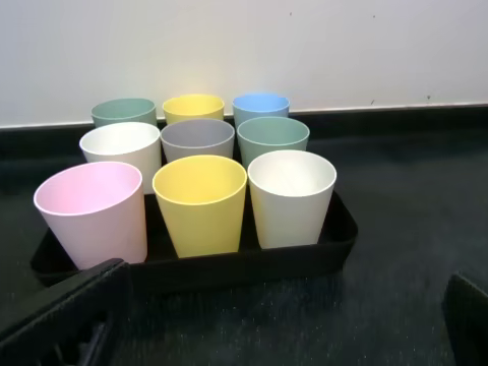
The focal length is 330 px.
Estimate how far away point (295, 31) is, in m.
0.44
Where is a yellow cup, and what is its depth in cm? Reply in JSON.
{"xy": [199, 182], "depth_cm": 28.9}
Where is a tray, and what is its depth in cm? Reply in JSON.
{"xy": [166, 275], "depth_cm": 26.4}
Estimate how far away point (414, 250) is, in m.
0.32
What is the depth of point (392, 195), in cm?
40.6
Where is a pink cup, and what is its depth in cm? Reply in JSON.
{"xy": [88, 199], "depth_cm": 28.4}
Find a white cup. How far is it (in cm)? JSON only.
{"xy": [292, 176], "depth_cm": 31.0}
